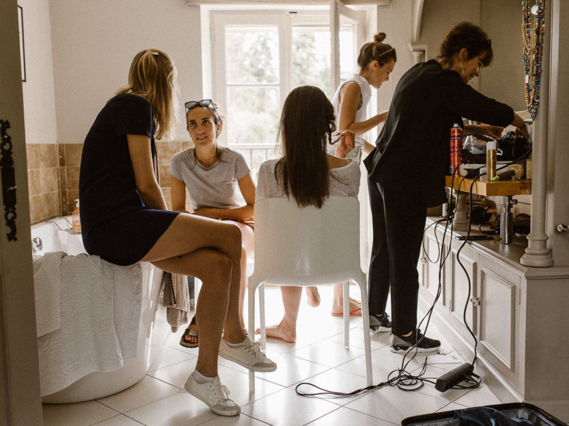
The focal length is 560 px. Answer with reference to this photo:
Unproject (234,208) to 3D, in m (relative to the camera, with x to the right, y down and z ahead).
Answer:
(-0.27, -0.02, 3.00)

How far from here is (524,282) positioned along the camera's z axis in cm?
192

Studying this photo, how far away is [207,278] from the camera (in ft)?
6.91

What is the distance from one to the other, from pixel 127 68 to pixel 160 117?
178 centimetres

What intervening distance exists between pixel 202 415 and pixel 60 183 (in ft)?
8.00

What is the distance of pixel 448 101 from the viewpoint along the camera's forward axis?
7.67 ft

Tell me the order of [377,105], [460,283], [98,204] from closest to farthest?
1. [98,204]
2. [460,283]
3. [377,105]

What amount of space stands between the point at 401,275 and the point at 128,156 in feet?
4.19

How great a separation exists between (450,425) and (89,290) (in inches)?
53.3

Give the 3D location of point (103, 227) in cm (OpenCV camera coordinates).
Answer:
(-67, 5, 208)

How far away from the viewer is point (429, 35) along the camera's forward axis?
3.68 meters

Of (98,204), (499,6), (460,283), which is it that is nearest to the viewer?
(98,204)

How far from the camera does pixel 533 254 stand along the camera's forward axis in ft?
6.33

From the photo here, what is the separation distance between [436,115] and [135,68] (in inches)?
50.9

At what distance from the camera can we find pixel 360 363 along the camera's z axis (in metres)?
2.54

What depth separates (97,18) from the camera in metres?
3.89

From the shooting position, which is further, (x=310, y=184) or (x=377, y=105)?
(x=377, y=105)

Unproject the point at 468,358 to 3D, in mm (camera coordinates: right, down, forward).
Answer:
(827, 653, 2478)

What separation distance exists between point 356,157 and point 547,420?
136 centimetres

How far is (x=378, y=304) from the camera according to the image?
113 inches

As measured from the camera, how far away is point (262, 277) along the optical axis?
2.21m

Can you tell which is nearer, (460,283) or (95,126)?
(95,126)

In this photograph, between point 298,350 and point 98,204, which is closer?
point 98,204
